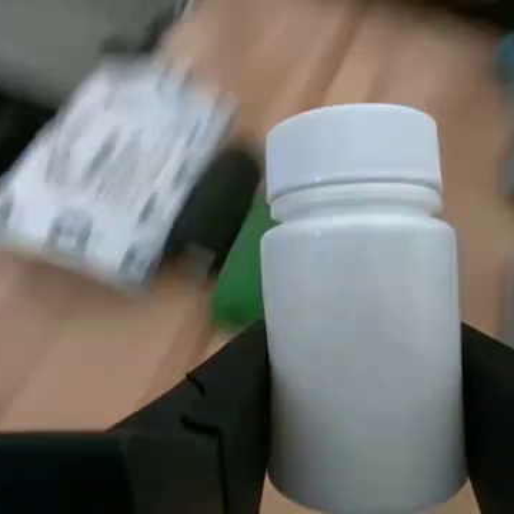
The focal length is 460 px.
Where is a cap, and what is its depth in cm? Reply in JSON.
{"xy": [351, 143], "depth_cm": 8.2}
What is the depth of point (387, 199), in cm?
8.2
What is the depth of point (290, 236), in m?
0.084
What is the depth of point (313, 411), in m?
0.080
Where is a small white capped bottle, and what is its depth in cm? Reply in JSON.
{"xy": [356, 286], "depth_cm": 7.9}
